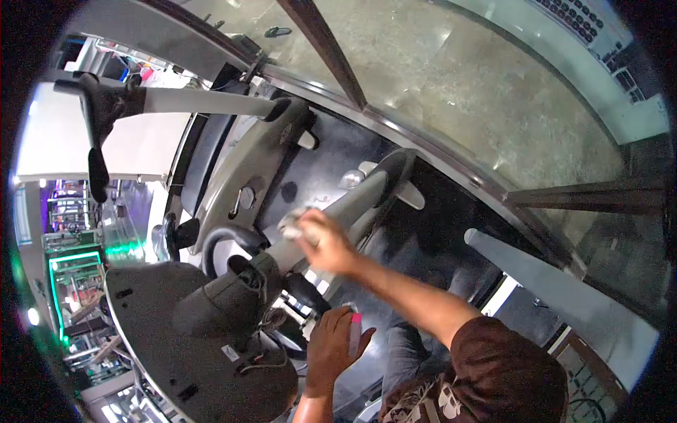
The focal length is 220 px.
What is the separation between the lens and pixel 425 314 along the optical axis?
0.314 m

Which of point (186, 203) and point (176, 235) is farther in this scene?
point (186, 203)

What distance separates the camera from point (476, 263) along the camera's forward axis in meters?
1.182

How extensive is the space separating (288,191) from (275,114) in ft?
1.741

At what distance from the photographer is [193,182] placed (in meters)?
1.406

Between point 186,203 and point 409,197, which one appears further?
point 186,203

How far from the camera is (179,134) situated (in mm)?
1227

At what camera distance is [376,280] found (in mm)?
357

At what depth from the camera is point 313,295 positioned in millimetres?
386

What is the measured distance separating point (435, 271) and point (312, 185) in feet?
3.183

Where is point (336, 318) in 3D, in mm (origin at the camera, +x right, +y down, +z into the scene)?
(-20, 173, 331)

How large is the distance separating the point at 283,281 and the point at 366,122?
3.482 feet

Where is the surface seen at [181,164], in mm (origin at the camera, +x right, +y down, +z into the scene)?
(-1383, -406, 1385)

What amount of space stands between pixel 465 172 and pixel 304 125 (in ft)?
3.541

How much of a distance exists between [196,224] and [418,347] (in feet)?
4.116

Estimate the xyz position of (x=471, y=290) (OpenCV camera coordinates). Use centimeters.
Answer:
(79.9, 50.0, 119.2)

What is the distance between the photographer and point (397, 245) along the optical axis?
4.281ft

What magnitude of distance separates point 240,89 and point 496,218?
78.88 inches

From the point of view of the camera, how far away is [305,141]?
1.386 metres

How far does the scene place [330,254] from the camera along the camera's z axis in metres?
0.369
